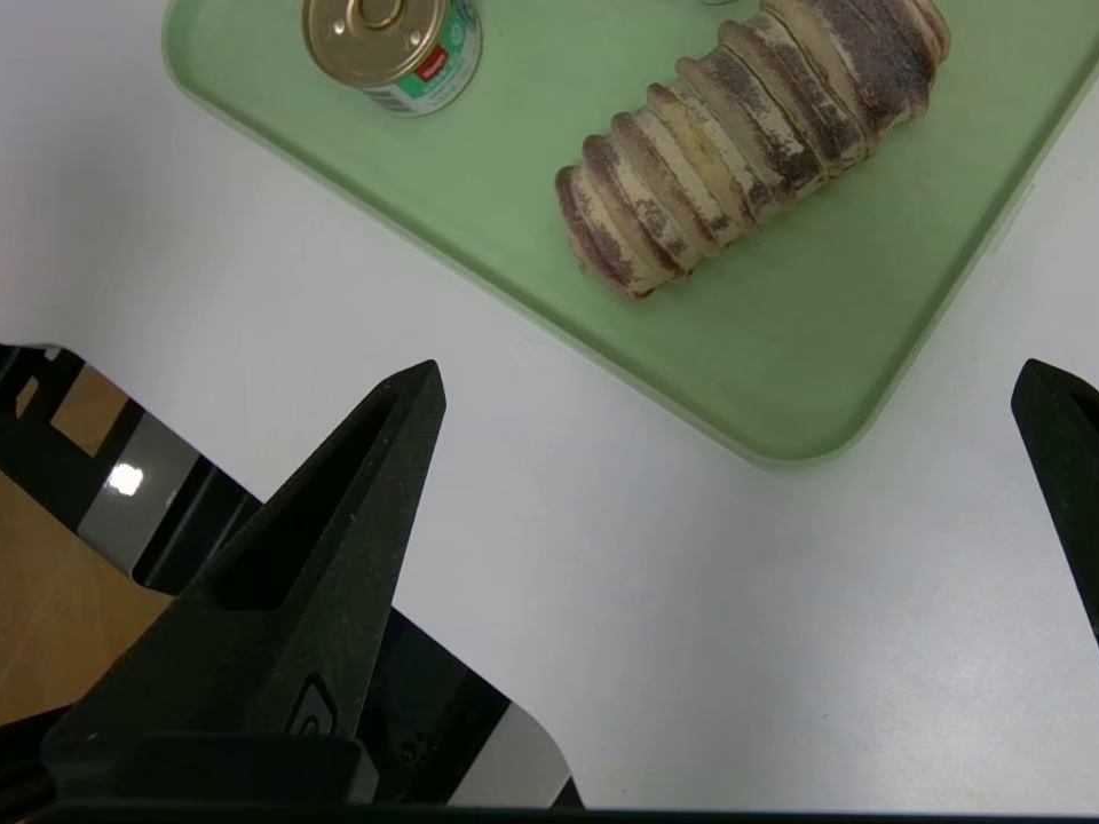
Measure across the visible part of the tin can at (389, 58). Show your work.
True span ≈ 6.7 cm
Edges: (313, 58), (479, 58)
Span in pixels = 479 - 313 = 166 px
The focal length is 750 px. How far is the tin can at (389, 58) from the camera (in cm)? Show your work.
Distance = focal length × true span / span in pixels = 750 × 6.7 / 166 = 30.3 cm
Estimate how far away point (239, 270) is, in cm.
35.3
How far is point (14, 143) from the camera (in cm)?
39.0
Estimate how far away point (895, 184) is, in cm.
28.2
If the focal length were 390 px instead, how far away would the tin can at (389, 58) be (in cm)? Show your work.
Distance = focal length × true span / span in pixels = 390 × 6.7 / 166 = 15.7 cm
